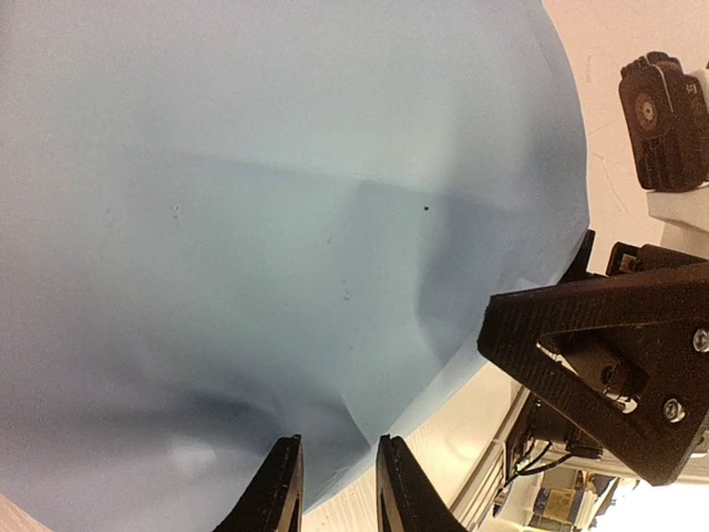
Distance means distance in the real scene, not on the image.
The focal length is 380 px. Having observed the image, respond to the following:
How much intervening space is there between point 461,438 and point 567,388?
0.944ft

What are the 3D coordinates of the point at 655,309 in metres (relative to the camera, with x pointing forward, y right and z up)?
(0.072, 0.078, -0.013)

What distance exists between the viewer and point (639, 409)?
8.1 centimetres

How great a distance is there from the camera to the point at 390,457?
79 millimetres

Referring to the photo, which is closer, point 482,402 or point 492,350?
point 492,350

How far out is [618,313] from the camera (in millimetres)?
78

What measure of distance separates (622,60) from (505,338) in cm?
58.4

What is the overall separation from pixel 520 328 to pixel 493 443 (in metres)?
0.412

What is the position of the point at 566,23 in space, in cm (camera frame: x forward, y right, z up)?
(43.7, 34.4, 36.5)

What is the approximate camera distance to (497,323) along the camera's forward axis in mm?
89

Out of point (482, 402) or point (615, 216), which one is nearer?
point (482, 402)

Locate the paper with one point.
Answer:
[277,222]

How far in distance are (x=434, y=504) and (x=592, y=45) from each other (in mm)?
633

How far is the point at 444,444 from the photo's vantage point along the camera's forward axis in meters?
0.301

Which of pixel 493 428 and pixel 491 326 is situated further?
pixel 493 428

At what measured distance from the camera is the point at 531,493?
648 mm

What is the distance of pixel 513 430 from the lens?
0.434 m

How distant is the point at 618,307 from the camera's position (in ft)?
0.254
